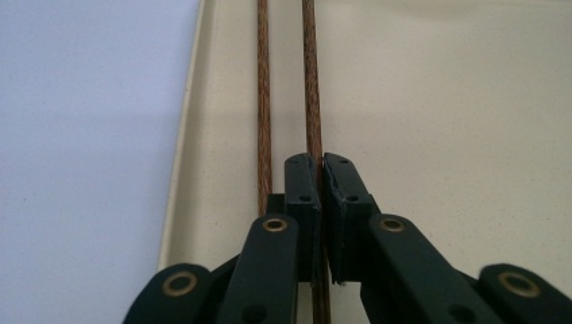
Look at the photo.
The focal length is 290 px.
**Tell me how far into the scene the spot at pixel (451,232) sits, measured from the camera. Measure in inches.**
4.8 in

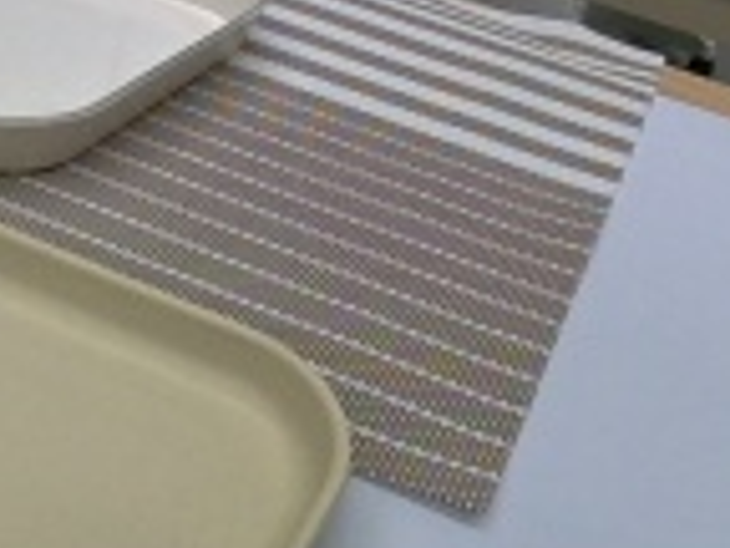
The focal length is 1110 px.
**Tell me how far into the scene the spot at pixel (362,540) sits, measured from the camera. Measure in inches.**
7.9 in

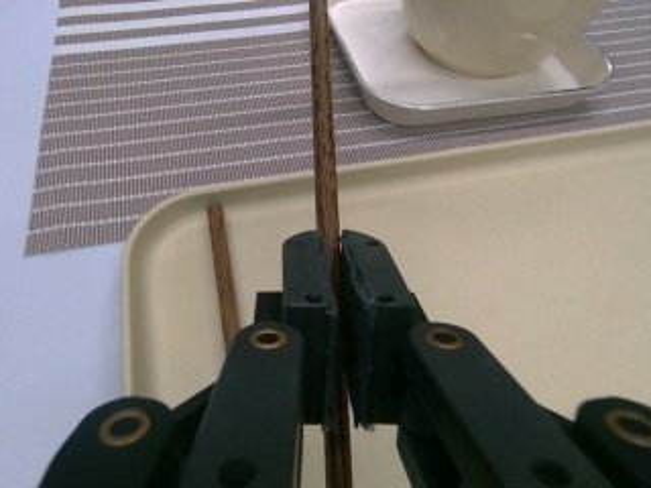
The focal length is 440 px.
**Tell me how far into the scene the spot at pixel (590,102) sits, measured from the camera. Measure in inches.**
10.9 in

